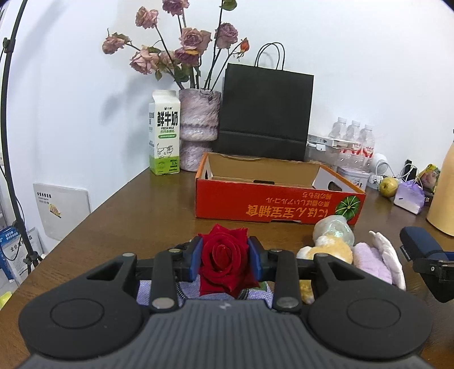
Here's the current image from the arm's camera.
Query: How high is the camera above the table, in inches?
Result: It's 7.1in up.
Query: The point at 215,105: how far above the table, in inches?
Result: Its height is 7.7in.
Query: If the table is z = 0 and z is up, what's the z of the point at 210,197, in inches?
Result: Its height is 1.7in.
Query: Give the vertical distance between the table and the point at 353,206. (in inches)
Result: Its height is 1.7in.
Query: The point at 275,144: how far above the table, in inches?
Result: It's 4.1in up.
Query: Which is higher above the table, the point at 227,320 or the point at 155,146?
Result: The point at 227,320 is higher.
